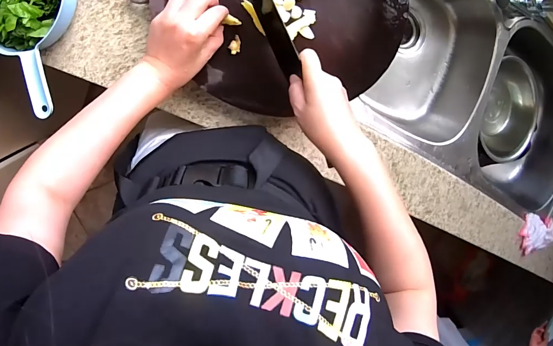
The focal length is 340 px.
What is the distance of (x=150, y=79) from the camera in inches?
13.91

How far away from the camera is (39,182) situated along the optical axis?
285mm

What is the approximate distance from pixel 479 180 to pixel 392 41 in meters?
0.388

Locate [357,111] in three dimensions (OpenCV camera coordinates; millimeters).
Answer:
(141, -102, 559)

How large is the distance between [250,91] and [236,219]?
0.259m

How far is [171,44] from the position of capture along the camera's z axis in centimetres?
34.3

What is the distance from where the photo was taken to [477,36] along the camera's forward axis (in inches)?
25.91

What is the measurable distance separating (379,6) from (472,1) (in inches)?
15.61

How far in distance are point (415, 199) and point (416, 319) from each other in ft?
1.075

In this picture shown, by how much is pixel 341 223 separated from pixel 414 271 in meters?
0.110

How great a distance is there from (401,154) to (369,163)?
229 mm

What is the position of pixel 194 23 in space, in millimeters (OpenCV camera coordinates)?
(-86, -167, 342)

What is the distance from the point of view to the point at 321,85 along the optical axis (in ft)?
1.195

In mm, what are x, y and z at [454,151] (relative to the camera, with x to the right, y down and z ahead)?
(360, -37, 607)

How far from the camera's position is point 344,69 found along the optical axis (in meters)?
0.453

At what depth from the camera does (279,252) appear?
8.39 inches

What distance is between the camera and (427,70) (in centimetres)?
69.0

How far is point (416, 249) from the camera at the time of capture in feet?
1.182
